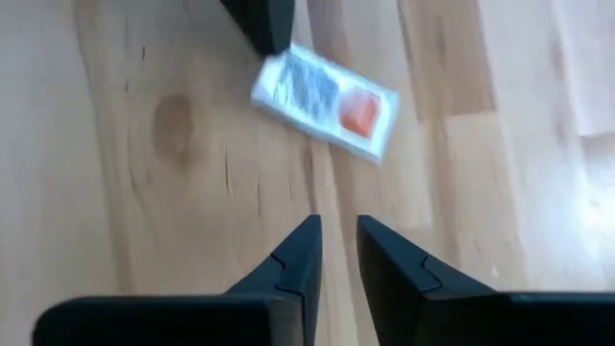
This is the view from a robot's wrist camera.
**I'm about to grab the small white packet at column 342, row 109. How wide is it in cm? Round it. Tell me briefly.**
Just about 3 centimetres.

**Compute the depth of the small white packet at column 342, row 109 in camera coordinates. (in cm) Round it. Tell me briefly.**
14 centimetres from the camera.

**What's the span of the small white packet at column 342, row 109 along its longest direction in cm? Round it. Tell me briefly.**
About 6 centimetres.

